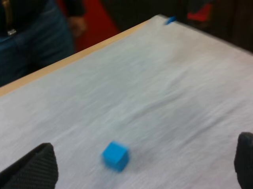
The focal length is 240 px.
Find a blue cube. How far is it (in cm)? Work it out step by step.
Pixel: (115, 155)
Edge pixels: (104, 149), (127, 163)
Size in the image = √((127 − 104)² + (163 − 149)²) = 27 px
Physical size ≈ 5.1 cm
Distance = focal length × physical size ÷ size in the image = 240 × 5.1 ÷ 27 = 45.3 cm
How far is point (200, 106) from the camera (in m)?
0.55
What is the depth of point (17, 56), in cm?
75.1
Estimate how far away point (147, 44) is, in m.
0.78
